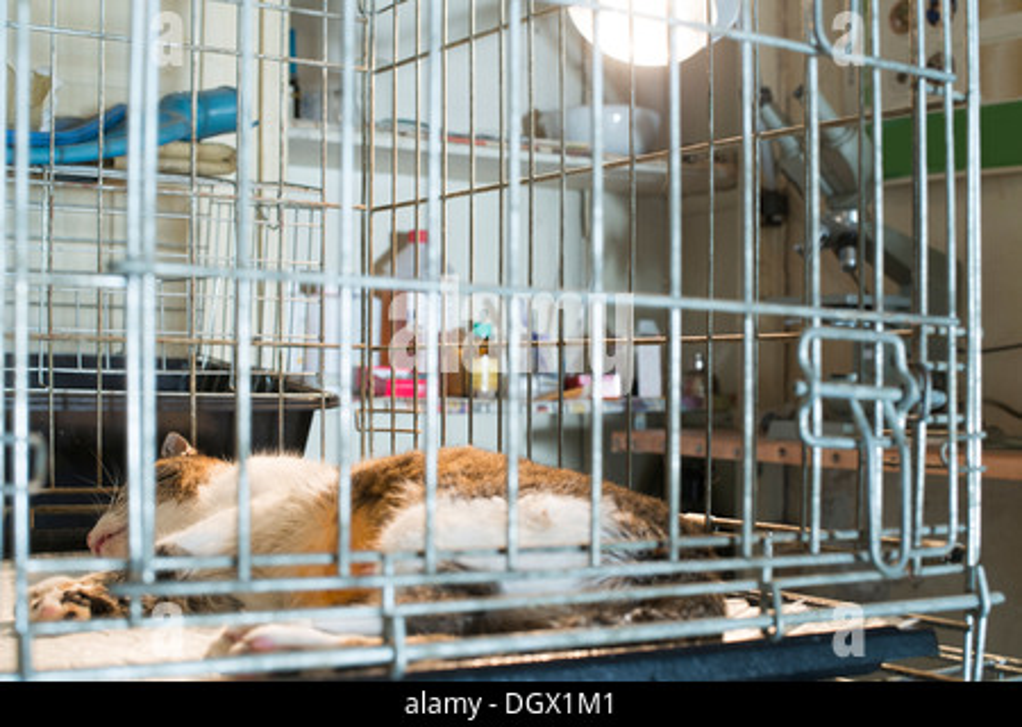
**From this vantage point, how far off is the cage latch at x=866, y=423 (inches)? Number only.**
37.4

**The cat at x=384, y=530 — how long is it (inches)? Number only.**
19.1

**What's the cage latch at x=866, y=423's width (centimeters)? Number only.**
7.2

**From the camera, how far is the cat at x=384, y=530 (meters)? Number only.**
1.075

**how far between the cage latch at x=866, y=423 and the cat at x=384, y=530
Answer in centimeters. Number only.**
33.4

